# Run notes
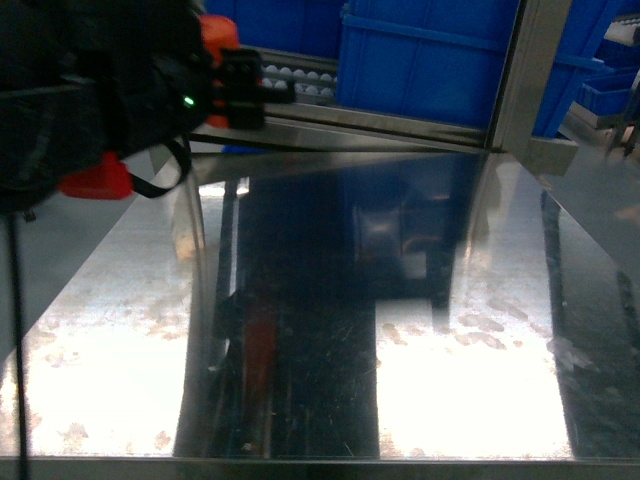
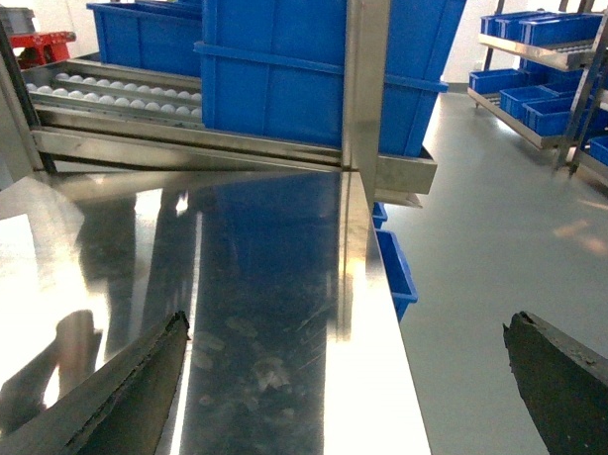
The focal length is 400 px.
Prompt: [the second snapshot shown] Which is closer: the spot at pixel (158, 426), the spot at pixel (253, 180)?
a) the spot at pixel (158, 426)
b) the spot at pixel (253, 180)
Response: a)

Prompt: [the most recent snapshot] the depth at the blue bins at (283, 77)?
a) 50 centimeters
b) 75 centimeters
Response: b)

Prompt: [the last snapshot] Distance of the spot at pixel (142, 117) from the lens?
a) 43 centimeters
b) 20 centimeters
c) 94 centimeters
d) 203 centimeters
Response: c)

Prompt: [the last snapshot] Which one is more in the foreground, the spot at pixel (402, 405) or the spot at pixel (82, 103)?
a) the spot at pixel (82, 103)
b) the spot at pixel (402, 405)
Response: b)

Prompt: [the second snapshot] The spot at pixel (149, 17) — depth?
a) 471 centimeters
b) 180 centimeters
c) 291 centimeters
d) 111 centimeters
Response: d)

